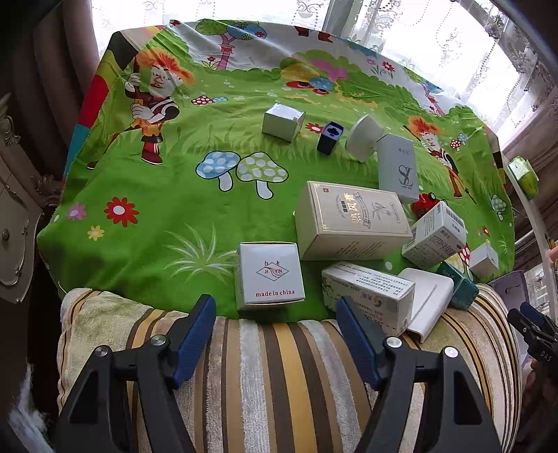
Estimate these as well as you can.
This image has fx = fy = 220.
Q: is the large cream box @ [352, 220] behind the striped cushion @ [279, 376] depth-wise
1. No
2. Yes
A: 2
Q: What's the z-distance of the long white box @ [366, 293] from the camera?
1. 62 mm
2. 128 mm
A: 2
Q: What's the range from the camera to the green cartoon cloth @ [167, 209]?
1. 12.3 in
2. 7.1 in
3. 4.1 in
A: 2
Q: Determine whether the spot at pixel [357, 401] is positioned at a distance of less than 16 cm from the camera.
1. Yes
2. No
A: 1
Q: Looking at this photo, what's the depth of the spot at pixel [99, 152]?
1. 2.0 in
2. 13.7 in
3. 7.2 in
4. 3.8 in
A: 3
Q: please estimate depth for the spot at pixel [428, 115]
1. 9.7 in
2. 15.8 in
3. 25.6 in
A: 2
